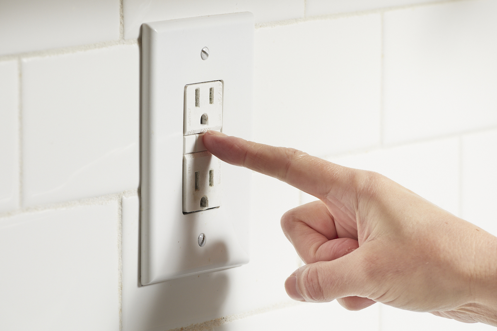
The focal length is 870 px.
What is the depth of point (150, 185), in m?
0.449
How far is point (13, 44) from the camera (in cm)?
40.6
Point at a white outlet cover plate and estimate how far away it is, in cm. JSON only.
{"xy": [166, 143], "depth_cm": 44.7}
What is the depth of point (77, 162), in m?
0.430
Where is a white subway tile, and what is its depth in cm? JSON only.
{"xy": [80, 124], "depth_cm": 42.7}
